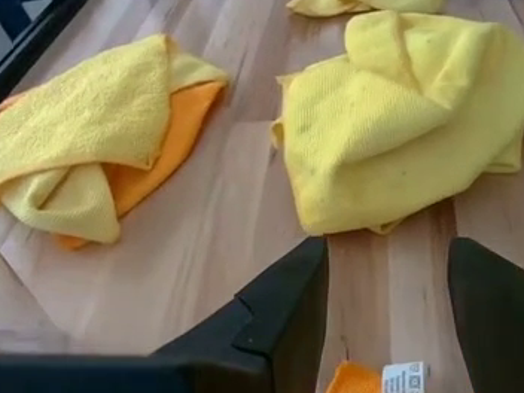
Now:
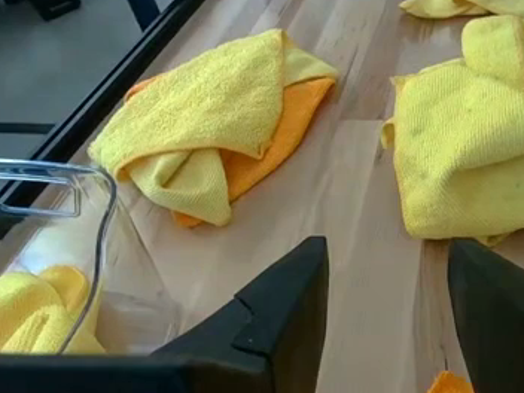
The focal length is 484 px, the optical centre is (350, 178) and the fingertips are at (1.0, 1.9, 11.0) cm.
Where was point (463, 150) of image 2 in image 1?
[347, 144]
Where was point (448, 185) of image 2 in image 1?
[336, 179]
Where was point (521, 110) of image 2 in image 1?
[400, 101]
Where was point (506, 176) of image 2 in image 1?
[392, 165]
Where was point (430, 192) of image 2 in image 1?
[321, 187]
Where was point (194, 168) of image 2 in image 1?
[74, 186]
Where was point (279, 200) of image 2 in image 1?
[172, 210]
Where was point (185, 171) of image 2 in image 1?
[64, 190]
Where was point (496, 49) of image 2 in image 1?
[377, 44]
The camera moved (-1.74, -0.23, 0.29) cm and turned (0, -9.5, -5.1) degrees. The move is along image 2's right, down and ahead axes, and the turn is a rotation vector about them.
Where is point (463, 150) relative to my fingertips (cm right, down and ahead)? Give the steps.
Match in image 1: (347, 144)
Lens distortion: small
With the camera's turn undone = (347, 144) rotated by (0, 9.5, 5.1) degrees = (431, 147)
Disparity in x = 431 - 463 = -32 px
Pixels from centre = 431 - 350 = 81 px
Depth = (focal length × move right - pixels from centre × move ahead) / disparity = (484 × (-1.74) - 81 × 0.29) / (-32) = (-842.16 - 23.49) / (-32) = -865.65 / (-32) = 27.1 cm
Right of the camera = (x - centre x) × depth / focal length = (463 - 350) × 27.1 / 484 = 6.3 cm
Down from the camera = (y - centre y) × depth / focal length = (150 - 178) × 27.1 / 484 = -1.6 cm
Offset = (right, down, depth) - fingertips = (6.3, -1.6, 27.1) - (1.0, 1.9, 11.0) = (5.3, -3.5, 16.1) cm
Between the fingers? no
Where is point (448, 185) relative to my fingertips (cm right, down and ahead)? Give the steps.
Match in image 1: (336, 179)
Lens distortion: small
With the camera's turn undone = (336, 179) rotated by (0, 9.5, 5.1) degrees = (417, 181)
Disparity in x = 417 - 448 = -31 px
Pixels from centre = 417 - 350 = 67 px
Depth = (focal length × move right - pixels from centre × move ahead) / disparity = (484 × (-1.74) - 67 × 0.29) / (-31) = (-842.16 - 19.43) / (-31) = -861.59 / (-31) = 27.8 cm
Right of the camera = (x - centre x) × depth / focal length = (448 - 350) × 27.8 / 484 = 5.6 cm
Down from the camera = (y - centre y) × depth / focal length = (185 - 178) × 27.8 / 484 = 0.4 cm
Offset = (right, down, depth) - fingertips = (5.6, 0.4, 27.8) - (1.0, 1.9, 11.0) = (4.6, -1.5, 16.8) cm
Between the fingers? no
